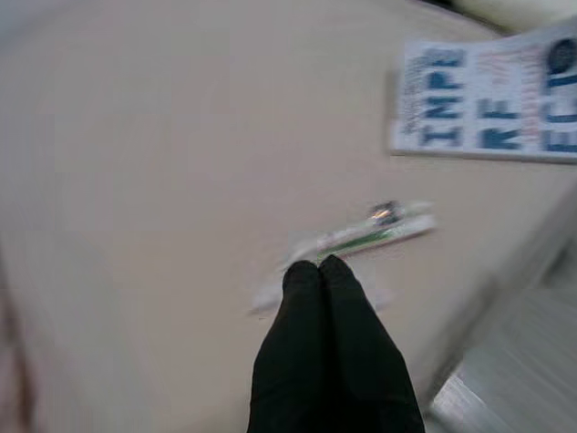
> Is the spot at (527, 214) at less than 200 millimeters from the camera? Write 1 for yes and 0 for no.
0
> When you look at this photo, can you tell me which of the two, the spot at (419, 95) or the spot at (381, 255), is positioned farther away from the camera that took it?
spot at (419, 95)
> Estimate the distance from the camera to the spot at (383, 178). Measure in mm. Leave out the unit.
387
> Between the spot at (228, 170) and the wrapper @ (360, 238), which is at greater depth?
spot at (228, 170)
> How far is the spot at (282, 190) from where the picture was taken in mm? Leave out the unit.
400
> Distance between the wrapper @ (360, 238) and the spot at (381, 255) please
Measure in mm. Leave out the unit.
25
